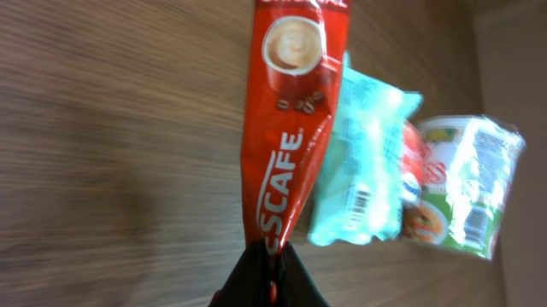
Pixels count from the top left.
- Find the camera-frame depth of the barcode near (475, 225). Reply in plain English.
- The distance from the camera to the barcode near (475, 225) is 0.228 m.
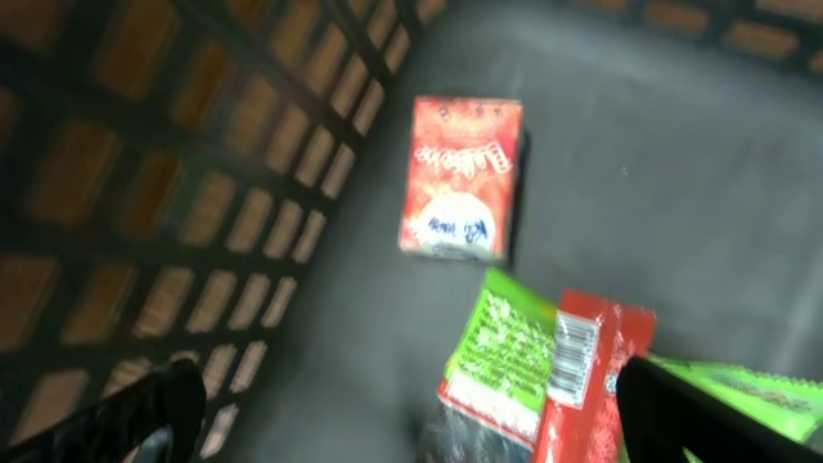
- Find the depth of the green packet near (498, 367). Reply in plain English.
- The distance from the camera to the green packet near (498, 367) is 0.188 m.
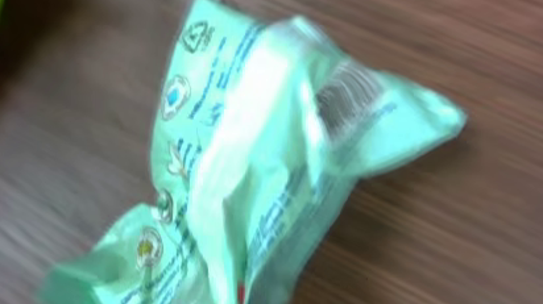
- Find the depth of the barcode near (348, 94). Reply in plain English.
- The distance from the camera to the barcode near (348, 94) is 0.115 m.
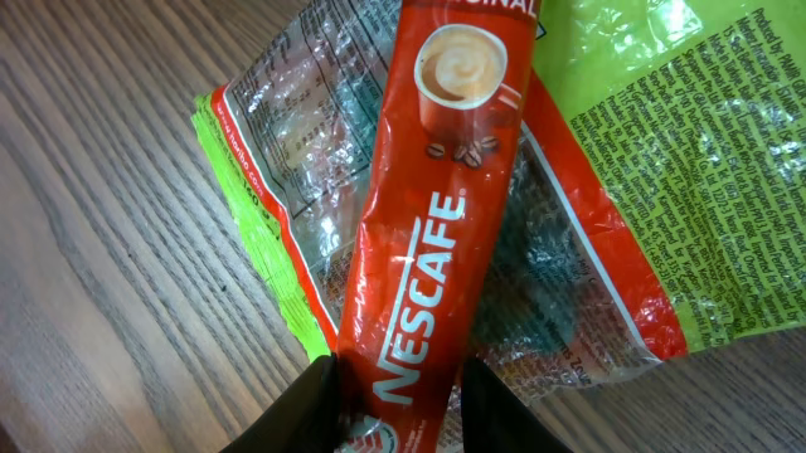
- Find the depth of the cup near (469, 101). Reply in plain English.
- The distance from the camera to the cup near (469, 101) is 0.082 m.
